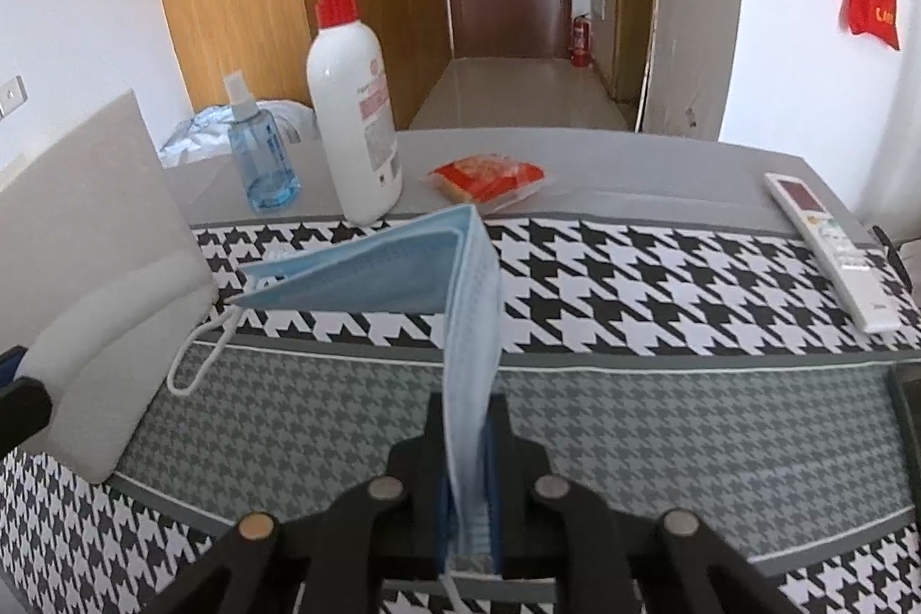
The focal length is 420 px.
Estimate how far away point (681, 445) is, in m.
0.172
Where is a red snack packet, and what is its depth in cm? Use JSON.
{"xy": [485, 172], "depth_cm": 30.7}
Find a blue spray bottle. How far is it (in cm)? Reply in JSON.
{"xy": [258, 151], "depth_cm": 30.7}
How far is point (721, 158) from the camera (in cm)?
36.1
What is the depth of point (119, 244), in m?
0.175
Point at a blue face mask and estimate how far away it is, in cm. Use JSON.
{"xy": [411, 277], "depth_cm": 12.8}
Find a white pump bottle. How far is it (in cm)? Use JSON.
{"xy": [355, 118], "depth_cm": 25.3}
